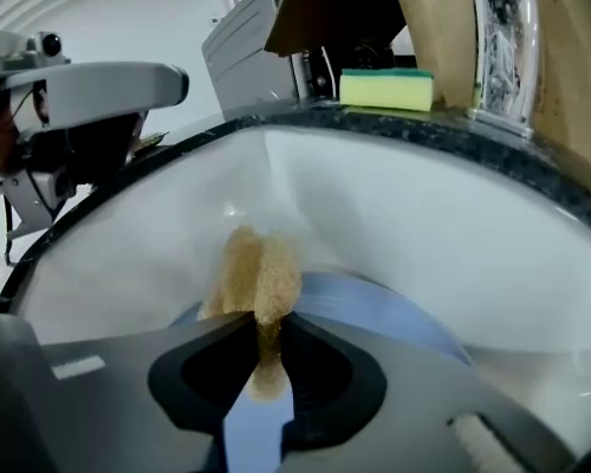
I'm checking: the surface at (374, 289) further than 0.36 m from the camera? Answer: no
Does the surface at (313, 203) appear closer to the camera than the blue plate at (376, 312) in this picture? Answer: no
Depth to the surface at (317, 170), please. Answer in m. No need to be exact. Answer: 0.16 m
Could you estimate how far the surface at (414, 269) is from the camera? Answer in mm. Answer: 128 mm
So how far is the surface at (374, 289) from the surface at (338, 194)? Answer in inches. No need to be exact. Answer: 4 in
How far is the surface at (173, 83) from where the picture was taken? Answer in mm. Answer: 60 mm
